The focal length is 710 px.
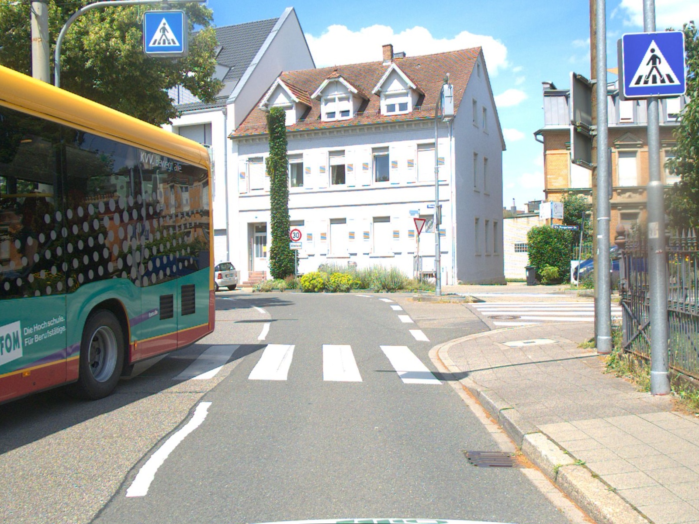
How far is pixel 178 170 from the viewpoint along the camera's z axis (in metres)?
9.50

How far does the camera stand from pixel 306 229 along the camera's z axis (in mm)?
39966

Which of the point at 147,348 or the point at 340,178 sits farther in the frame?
the point at 340,178

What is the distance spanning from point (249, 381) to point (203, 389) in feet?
2.13

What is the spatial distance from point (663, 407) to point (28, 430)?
5707mm

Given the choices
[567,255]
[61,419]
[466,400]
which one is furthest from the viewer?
[567,255]

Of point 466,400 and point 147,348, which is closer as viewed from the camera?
point 466,400

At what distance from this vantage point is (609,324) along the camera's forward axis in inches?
387

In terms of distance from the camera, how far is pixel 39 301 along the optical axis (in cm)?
650

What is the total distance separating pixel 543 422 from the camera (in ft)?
20.8

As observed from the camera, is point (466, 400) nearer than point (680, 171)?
Yes

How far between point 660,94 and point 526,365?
405 cm

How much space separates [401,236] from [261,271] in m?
9.02

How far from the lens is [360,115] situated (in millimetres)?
39004

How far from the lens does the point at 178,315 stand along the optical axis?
949cm

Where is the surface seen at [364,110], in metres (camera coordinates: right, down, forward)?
(0.85, -8.06, 39.28)

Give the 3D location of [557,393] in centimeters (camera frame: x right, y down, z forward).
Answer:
(218, 131, 739)

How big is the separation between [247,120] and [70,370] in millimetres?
36700

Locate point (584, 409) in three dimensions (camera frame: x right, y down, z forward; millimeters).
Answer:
(2201, 1314, 6593)

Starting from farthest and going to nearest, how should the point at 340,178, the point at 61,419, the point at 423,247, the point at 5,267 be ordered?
the point at 340,178, the point at 423,247, the point at 61,419, the point at 5,267

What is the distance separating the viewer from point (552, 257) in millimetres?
34799

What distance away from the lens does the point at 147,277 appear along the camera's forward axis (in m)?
8.67

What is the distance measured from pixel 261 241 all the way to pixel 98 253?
113 ft
